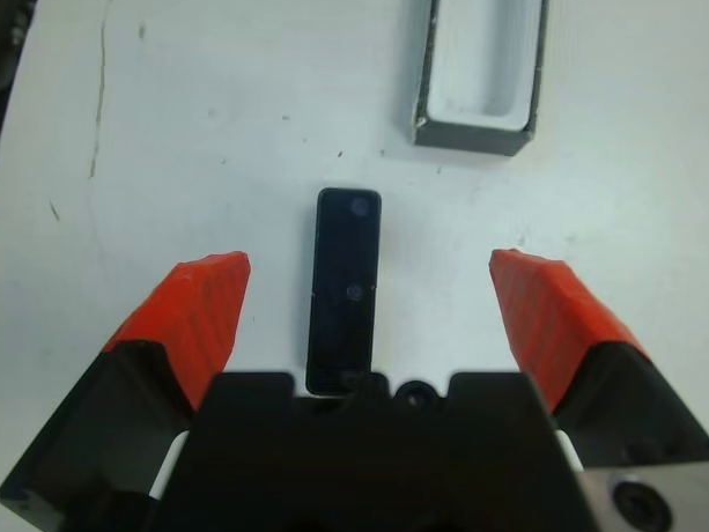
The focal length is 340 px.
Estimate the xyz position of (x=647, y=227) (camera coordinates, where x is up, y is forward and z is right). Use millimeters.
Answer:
(18, 156, 136)

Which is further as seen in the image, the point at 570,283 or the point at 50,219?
the point at 50,219

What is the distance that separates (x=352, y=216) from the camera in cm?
14.7

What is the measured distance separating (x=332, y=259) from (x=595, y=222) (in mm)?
122

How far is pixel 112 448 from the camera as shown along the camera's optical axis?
0.06 metres

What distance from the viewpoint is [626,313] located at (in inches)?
6.05

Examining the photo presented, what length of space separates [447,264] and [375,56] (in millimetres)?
102

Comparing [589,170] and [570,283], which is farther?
[589,170]

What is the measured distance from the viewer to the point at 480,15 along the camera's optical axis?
0.16 meters

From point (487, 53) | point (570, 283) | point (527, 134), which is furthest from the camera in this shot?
point (487, 53)

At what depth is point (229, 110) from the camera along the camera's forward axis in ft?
0.55

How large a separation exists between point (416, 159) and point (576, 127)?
2.97 inches

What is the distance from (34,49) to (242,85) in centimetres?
10.8

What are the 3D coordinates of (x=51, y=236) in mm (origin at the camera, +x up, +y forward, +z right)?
(14, 169, -144)

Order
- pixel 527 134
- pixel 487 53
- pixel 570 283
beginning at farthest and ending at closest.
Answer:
pixel 487 53 → pixel 527 134 → pixel 570 283

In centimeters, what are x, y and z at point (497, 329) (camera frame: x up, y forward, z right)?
(-2.9, 15.6, 6.7)

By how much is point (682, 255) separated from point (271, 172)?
19.6 cm

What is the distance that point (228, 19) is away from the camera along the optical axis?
172 mm

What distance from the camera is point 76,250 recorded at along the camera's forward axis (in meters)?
0.17

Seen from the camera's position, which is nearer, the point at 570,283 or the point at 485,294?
the point at 570,283

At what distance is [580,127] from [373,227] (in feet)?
0.36

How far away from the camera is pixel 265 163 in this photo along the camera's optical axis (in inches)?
6.55

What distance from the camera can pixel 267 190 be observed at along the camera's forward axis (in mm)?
165
